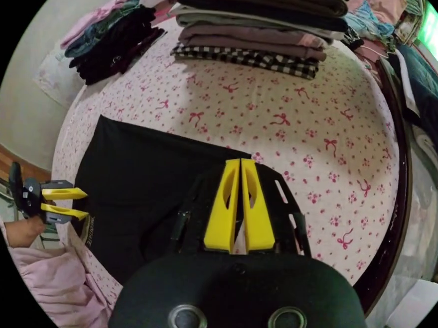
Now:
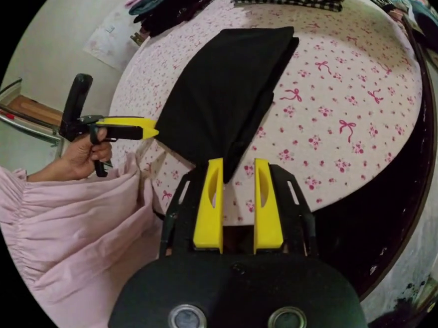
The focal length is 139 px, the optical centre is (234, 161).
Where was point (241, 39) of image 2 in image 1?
[179, 145]
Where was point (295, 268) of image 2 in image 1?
on the gripper
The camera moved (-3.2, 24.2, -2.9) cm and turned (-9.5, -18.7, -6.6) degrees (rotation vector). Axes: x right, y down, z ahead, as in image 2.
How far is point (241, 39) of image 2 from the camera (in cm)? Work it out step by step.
Same point in image 1: (179, 145)
Lens distortion: too large to triangulate
Estimated depth ~ 28.2 cm
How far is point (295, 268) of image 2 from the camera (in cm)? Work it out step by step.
Same point in image 1: it moves with the camera, so can't triangulate
Estimated depth ~ 4.3 cm
